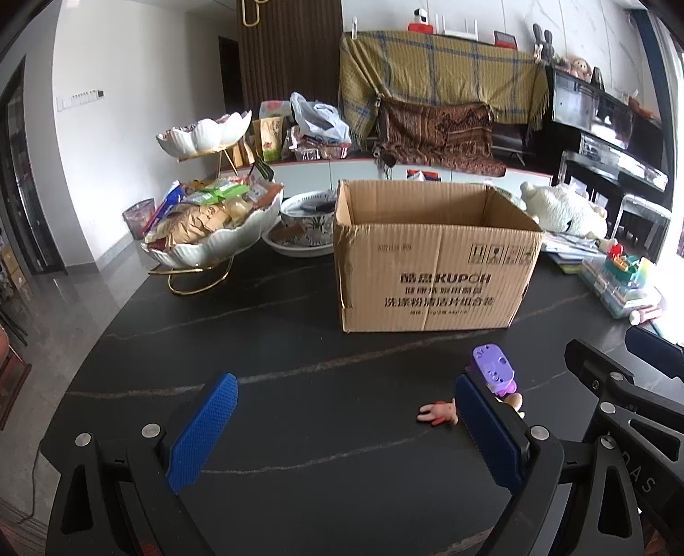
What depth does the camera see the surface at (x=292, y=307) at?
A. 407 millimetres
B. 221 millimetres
A
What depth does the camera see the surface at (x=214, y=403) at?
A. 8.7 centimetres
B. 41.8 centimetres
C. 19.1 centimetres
A
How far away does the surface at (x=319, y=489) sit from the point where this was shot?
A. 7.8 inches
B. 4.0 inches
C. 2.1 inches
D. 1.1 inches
A
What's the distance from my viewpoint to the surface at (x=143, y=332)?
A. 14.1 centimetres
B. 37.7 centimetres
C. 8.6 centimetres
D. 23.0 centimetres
B
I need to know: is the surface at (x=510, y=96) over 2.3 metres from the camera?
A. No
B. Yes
A
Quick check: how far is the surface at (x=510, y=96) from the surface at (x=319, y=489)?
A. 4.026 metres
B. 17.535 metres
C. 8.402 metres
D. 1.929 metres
D
